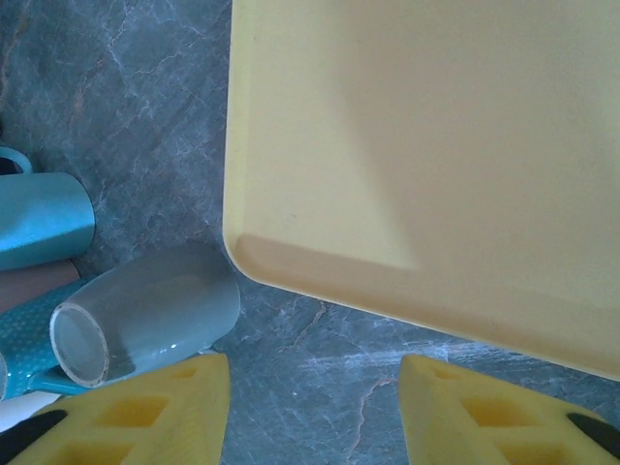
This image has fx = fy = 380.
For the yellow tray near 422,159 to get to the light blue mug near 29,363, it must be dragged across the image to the left.
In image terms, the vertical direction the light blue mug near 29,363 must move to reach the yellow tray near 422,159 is up.
